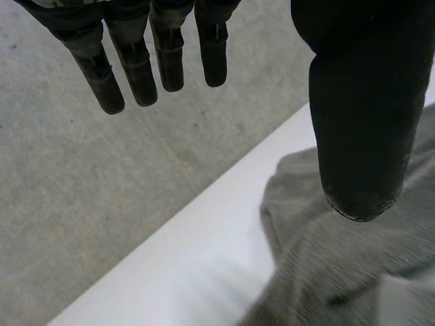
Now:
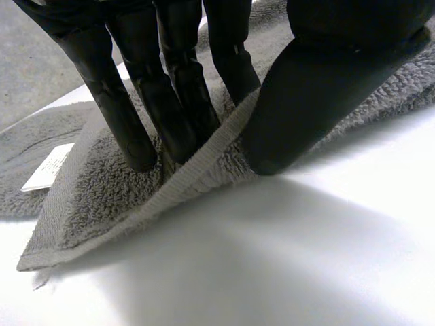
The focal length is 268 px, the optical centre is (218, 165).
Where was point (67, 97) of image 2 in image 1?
[182, 215]
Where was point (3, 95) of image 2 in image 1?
[137, 220]
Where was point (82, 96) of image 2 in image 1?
[195, 217]
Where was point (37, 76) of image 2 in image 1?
[159, 200]
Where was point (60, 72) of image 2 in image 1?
[175, 193]
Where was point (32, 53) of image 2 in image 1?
[157, 183]
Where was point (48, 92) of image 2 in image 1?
[167, 211]
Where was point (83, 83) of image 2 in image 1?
[193, 199]
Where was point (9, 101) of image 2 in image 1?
[141, 224]
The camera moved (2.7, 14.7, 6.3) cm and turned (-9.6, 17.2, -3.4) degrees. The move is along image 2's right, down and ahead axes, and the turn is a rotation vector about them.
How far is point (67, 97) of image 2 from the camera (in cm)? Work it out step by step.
Same point in image 1: (182, 215)
Lens distortion: small
With the camera's turn undone = (182, 215) rotated by (9.6, -17.2, 3.4) degrees = (93, 167)
Parallax in y = 167 − 97 = 70 px
Pixels from centre = 167 − 165 = 2 px
Depth = (focal length × move down − pixels from centre × move ahead) ÷ parallax = (268 × 14.7 − 2 × 6.3) ÷ 70 = (3939.6 − 12.6) ÷ 70 = 3927 ÷ 70 = 56.1 cm
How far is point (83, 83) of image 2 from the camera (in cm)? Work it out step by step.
Same point in image 1: (193, 199)
Lens distortion: small
With the camera's turn undone = (193, 199) rotated by (9.6, -17.2, 3.4) degrees = (106, 150)
Parallax in y = 150 − 83 = 67 px
Pixels from centre = 150 − 165 = -15 px
Depth = (focal length × move down − pixels from centre × move ahead) ÷ parallax = (268 × 14.7 − (-15) × 6.3) ÷ 67 = (3939.6 − (-94.5)) ÷ 67 = 4034.1 ÷ 67 = 60.2 cm
